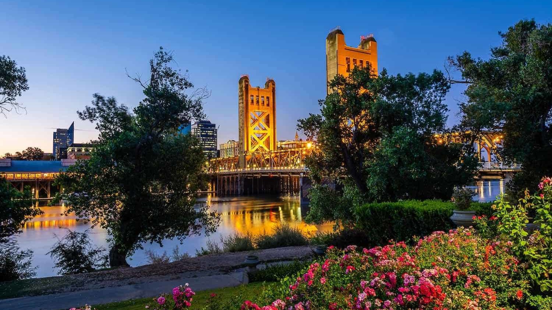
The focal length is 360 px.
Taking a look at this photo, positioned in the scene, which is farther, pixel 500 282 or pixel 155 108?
pixel 155 108

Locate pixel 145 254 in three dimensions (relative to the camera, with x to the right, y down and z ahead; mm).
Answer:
(-6238, 4782, 17156)

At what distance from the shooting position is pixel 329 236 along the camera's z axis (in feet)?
40.9

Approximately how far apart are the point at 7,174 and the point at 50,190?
736cm

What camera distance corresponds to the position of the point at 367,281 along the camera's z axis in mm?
3578

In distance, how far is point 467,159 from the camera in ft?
43.1

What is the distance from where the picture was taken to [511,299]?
418 cm

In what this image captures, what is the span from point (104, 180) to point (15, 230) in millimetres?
2765

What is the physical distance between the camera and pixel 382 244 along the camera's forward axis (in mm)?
10227

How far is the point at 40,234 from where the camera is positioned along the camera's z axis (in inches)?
1108

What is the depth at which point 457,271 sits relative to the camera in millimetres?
3969

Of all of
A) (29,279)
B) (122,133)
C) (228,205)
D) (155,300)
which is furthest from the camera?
(228,205)

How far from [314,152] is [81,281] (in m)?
10.7

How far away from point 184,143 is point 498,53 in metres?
12.7

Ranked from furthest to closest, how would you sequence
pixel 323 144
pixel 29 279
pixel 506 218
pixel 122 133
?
pixel 323 144
pixel 122 133
pixel 29 279
pixel 506 218

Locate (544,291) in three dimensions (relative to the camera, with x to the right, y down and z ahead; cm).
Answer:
(304, 154, 405)

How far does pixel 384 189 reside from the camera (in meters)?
12.9

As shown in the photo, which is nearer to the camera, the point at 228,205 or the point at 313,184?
the point at 313,184

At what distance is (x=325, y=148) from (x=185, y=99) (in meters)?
6.33

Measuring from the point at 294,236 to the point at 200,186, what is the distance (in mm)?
4354

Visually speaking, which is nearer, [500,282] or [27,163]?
[500,282]

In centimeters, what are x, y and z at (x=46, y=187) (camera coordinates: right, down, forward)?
(-3976, 562, 6209)

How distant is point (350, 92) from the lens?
48.6ft
